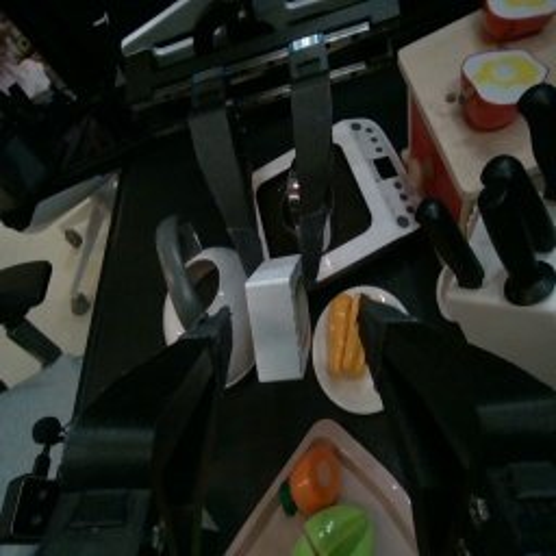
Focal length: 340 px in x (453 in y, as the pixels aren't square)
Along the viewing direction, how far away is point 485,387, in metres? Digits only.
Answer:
0.078
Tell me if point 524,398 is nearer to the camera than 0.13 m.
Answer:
Yes.
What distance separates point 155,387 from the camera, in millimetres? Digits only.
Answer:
86
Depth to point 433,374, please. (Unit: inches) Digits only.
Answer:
3.5
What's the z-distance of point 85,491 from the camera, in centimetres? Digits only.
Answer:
7.0
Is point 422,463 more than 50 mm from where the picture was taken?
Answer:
Yes.
